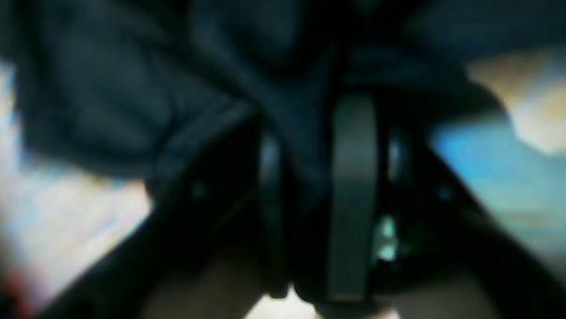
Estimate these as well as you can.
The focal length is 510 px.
<question>Which has more distance from the camera: the point at (288, 157) or the point at (72, 236)?</question>
<answer>the point at (72, 236)</answer>
<question>the depth at the point at (268, 187)? In centimetres, please.</question>
<answer>approx. 9.1 cm</answer>
<question>Estimate how far from the lens the point at (84, 243) is. In centimetres, please.</question>
<answer>approx. 30.2 cm</answer>
<question>Which is closer to where the photo was taken from, the point at (344, 189) or the point at (77, 252)?</question>
<answer>the point at (344, 189)</answer>
<question>does the point at (74, 235) exceed 50 cm in distance from the camera
True or false?</question>
<answer>false</answer>
<question>Next, the distance between the point at (288, 157) and the point at (74, 235). In centimetres, please.</question>
<answer>approx. 25.2 cm</answer>
<question>Roughly how far is the point at (344, 189) from the point at (268, 187) in the actual scene? In centimetres, please.</question>
<answer>approx. 1.3 cm</answer>
